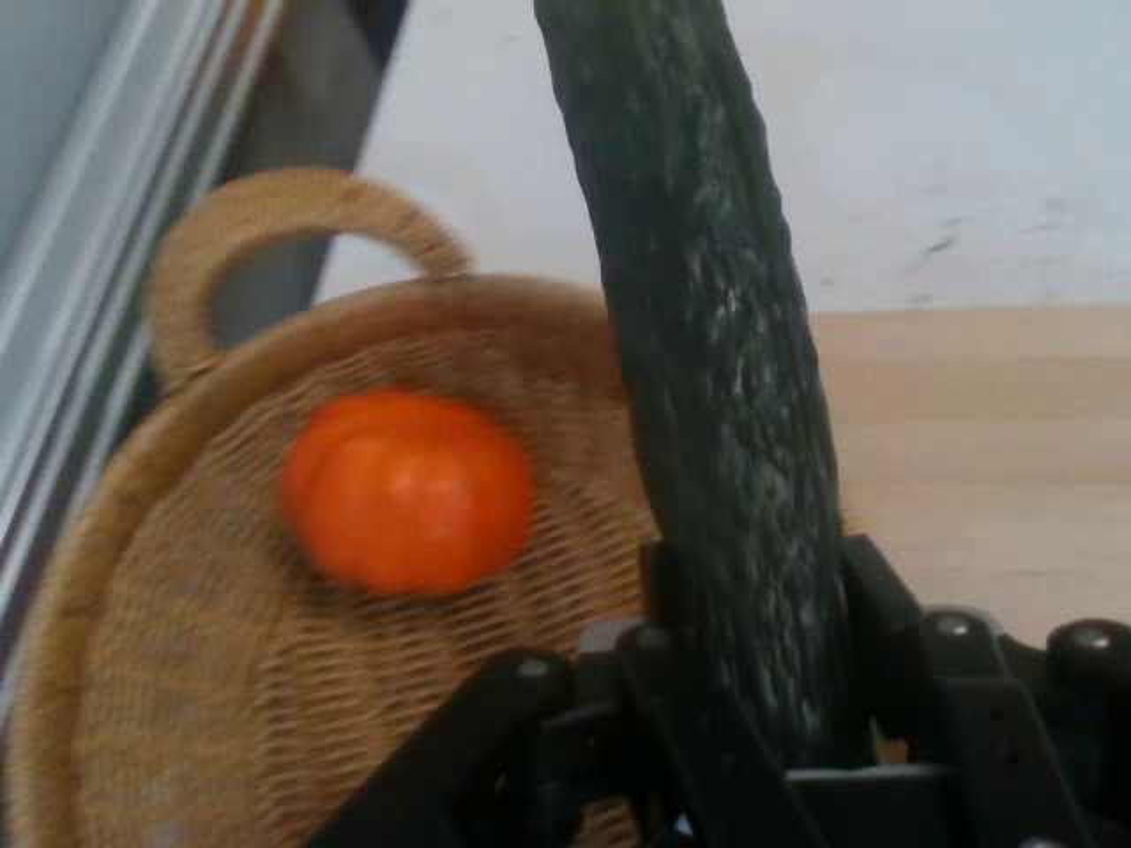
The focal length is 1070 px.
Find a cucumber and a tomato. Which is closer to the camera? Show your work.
Cucumber: pixel (707, 354), depth ≈ 16.2 cm
Tomato: pixel (409, 493), depth ≈ 31.8 cm
Compare the depths: 16.2 < 31.8
Closer to the camera: cucumber
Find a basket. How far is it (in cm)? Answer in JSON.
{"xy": [179, 709], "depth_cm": 35.8}
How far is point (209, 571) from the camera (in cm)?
37.1
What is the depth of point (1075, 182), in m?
0.414
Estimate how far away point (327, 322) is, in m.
0.351
